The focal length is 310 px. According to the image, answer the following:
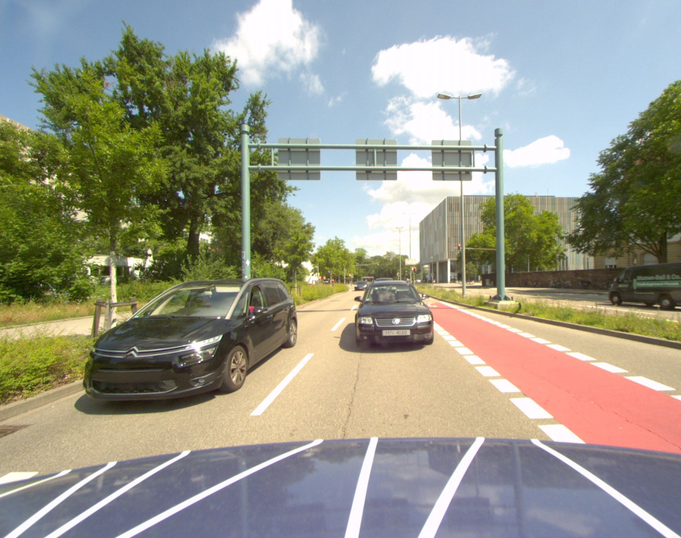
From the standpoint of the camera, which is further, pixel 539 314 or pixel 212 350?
pixel 539 314

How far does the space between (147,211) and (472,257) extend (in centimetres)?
5453

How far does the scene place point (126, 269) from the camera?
30.7 meters

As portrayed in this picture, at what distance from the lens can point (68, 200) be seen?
6.42 metres

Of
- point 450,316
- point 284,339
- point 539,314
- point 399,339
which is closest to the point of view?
point 399,339

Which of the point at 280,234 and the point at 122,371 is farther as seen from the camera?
the point at 280,234

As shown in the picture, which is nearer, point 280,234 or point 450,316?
point 450,316

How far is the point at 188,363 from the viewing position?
4048 millimetres

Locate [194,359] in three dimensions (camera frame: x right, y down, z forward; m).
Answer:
(-1.81, 1.15, 4.12)

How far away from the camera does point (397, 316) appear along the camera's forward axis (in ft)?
20.4

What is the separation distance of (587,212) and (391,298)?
30.2 metres

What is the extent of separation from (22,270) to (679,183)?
36.2 metres

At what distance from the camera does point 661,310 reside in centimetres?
1351

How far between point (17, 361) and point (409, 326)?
6240mm

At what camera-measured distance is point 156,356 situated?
3.88 meters

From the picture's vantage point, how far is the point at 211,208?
23.0m

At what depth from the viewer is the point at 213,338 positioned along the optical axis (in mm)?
4305

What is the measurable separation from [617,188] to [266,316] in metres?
33.7

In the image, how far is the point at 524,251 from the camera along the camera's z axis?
51993 mm

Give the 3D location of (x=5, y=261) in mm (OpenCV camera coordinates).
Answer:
(-13244, -233, 14133)

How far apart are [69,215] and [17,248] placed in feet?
33.2

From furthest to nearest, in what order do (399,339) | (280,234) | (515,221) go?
(515,221) → (280,234) → (399,339)

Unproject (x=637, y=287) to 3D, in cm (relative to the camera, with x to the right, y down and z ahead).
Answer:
(1506, 91, 1432)
